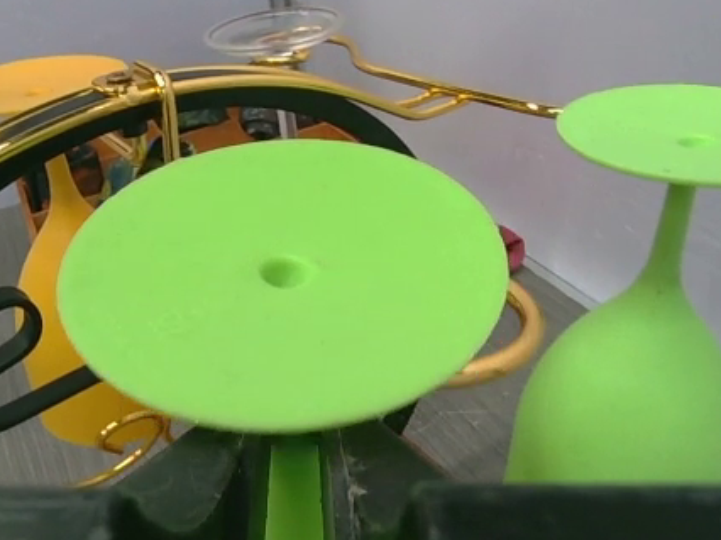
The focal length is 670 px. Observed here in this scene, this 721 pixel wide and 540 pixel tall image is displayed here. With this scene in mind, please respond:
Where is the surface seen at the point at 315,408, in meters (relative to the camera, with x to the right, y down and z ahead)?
(-0.006, 0.019, 0.091)

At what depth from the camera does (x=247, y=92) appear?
0.200m

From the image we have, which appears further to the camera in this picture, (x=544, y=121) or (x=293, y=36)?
(x=544, y=121)

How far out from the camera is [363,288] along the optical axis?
108mm

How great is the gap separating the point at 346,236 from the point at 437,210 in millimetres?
18

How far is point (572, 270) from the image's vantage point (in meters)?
0.578

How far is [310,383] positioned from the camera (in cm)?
9.4

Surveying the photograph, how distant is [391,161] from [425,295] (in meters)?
0.038

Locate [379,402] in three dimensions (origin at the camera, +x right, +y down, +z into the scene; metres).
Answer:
(0.003, 0.018, 0.092)

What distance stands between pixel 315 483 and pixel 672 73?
0.417m

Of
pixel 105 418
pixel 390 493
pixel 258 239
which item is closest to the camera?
pixel 390 493

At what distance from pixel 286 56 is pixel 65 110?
16.9 centimetres

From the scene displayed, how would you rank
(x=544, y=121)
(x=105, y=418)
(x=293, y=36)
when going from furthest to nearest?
1. (x=544, y=121)
2. (x=293, y=36)
3. (x=105, y=418)

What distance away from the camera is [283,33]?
33.5 cm

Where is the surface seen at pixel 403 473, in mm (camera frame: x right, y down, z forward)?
(5, 26, 84)

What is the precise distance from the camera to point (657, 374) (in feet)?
0.707

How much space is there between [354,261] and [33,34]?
0.776 meters

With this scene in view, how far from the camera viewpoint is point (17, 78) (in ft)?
0.877

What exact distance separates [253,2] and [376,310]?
33.18 inches

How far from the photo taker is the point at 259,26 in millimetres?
345

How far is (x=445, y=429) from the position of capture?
17.58 inches

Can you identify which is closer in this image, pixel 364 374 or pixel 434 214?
pixel 364 374

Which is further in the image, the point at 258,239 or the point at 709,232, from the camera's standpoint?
the point at 709,232
